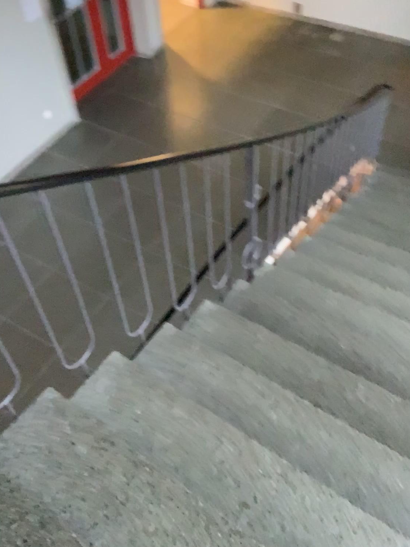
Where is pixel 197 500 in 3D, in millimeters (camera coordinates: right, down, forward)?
(-22, 677, 1784)

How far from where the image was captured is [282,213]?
324 cm

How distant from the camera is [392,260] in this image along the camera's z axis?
12.8 feet

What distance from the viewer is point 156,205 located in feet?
6.64

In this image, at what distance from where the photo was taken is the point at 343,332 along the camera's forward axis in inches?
114

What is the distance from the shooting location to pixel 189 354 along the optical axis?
2422 mm

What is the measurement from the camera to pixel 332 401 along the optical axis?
2405 mm

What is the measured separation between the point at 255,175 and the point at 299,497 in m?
1.44

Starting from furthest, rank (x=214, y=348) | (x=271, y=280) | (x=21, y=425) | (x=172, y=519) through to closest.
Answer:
(x=271, y=280) → (x=214, y=348) → (x=21, y=425) → (x=172, y=519)

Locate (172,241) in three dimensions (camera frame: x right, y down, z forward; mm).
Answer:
(-122, -121, 2230)

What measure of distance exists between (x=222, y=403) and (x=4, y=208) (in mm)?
1158

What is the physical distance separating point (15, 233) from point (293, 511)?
1172 millimetres

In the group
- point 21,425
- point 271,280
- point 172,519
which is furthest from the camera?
point 271,280

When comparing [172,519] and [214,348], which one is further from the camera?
[214,348]

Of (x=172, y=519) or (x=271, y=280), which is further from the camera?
(x=271, y=280)

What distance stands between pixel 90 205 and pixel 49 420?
0.71 m

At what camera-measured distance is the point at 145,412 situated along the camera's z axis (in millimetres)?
2071

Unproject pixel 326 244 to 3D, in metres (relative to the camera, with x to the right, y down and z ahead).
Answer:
(0.80, -0.19, 3.85)

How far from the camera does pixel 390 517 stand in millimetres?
1962

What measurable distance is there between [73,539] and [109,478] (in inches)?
9.5

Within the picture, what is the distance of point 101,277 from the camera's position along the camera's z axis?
1.93m

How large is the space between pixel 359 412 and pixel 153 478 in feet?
3.18
